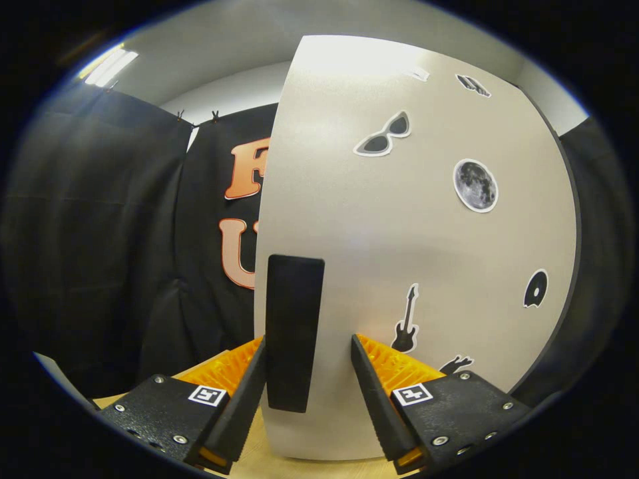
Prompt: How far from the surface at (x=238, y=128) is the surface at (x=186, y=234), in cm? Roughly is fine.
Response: about 55cm

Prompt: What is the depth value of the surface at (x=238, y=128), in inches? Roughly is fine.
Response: about 30in

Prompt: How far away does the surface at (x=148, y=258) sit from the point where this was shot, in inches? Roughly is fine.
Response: about 26in

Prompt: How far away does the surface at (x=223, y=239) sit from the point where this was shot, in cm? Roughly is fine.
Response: about 75cm

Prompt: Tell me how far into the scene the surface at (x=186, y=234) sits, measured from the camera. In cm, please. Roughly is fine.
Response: about 77cm

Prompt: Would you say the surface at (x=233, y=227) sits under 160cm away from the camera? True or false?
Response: true

